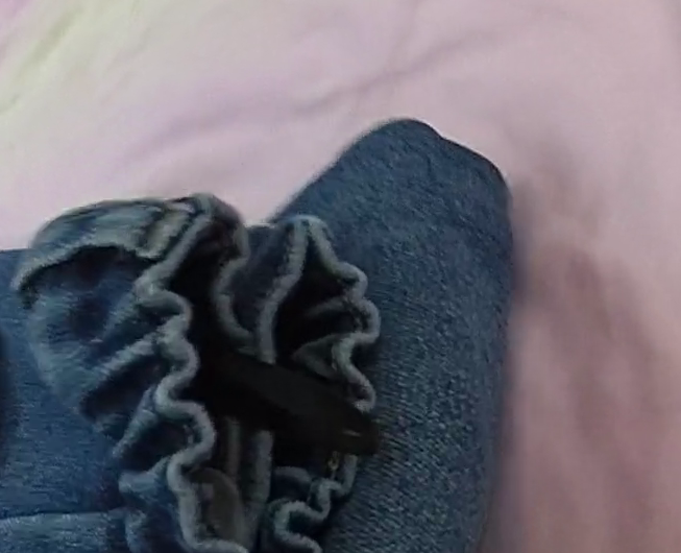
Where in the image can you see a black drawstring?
(301, 393)

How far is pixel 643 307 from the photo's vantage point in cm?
13.5

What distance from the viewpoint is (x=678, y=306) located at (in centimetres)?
13.0

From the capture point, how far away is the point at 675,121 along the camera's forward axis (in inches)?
5.75

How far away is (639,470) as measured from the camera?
12.4 cm

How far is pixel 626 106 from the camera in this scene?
15.9 cm

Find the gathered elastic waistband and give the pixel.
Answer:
(239, 425)

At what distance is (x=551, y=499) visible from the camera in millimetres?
133

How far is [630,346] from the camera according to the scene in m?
0.134
